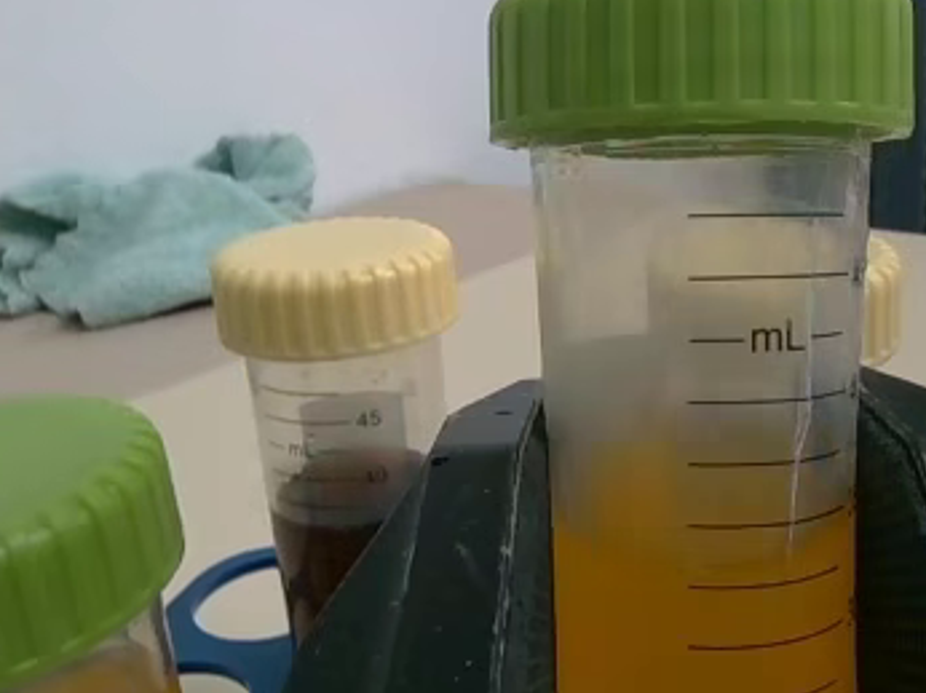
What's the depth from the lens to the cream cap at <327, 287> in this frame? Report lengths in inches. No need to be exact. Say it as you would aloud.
six inches
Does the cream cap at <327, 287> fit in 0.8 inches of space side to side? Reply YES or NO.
NO
